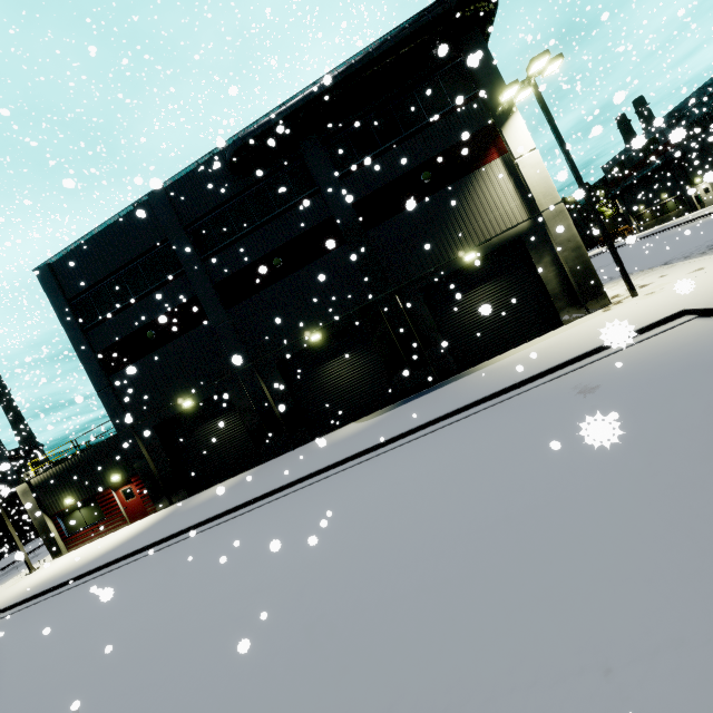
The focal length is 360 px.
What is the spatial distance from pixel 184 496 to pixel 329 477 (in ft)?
39.8

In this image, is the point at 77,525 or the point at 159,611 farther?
the point at 77,525

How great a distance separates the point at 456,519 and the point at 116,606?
33.2 ft

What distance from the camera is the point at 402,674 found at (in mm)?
3906

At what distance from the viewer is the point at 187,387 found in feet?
62.3

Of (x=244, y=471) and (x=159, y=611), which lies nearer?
(x=159, y=611)

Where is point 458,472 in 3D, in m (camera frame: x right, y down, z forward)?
(2.24, 2.56, 7.84)

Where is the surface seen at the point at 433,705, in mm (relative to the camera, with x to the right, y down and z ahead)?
(750, 3381, 3451)

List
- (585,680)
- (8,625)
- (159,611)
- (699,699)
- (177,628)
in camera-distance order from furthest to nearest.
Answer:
1. (8,625)
2. (159,611)
3. (177,628)
4. (585,680)
5. (699,699)

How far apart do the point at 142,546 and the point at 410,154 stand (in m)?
19.9

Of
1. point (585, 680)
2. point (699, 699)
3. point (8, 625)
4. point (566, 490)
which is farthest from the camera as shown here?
point (8, 625)

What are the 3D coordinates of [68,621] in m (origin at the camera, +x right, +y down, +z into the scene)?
(-8.63, 7.93, 10.69)

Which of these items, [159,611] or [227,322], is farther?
[227,322]

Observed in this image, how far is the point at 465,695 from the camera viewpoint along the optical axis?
340 cm

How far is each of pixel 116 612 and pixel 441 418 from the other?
10613mm

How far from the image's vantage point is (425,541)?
19.7ft

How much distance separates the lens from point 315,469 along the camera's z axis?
40.9 ft

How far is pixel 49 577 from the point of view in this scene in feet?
55.1

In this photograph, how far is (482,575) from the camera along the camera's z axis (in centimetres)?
471

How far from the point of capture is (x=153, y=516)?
1922 centimetres

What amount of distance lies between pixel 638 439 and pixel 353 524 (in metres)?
5.64

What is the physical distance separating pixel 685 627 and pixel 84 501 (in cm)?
2663

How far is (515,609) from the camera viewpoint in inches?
157
